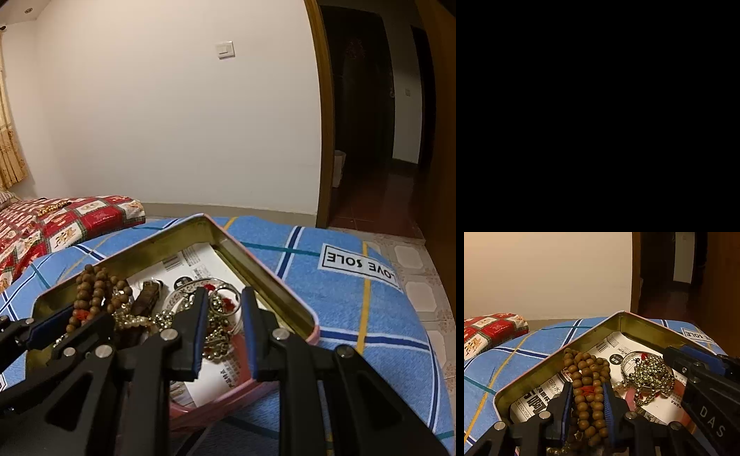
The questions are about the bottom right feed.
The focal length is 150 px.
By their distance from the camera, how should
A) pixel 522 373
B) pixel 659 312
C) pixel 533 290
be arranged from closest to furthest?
pixel 522 373 < pixel 533 290 < pixel 659 312

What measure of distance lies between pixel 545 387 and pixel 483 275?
4.905 feet

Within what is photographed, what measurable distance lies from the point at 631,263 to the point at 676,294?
5.897ft

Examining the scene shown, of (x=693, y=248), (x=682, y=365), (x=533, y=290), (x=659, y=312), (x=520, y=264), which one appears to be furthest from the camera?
(x=693, y=248)

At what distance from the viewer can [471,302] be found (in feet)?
3.701

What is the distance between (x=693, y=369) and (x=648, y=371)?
66 mm

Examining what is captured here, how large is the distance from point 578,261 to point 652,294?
5.287ft

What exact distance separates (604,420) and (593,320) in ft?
0.662

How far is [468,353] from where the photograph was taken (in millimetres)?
234

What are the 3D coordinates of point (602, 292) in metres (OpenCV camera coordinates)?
(0.010, -0.411, 1.147)

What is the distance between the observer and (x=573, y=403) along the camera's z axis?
3.96 inches

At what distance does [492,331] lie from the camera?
0.312m

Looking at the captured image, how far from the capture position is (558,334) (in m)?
0.240

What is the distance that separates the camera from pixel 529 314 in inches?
50.10

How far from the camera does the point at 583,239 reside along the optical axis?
881mm

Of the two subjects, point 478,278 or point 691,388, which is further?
point 478,278

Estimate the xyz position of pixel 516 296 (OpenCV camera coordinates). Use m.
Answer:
(-0.762, -0.440, 1.142)

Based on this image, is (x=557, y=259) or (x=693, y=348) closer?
(x=693, y=348)

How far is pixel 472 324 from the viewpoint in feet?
1.134

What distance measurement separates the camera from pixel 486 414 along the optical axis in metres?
0.126

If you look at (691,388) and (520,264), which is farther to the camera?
(520,264)

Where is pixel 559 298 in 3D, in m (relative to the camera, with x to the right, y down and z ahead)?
(-0.352, -0.386, 1.178)

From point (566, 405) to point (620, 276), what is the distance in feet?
3.715
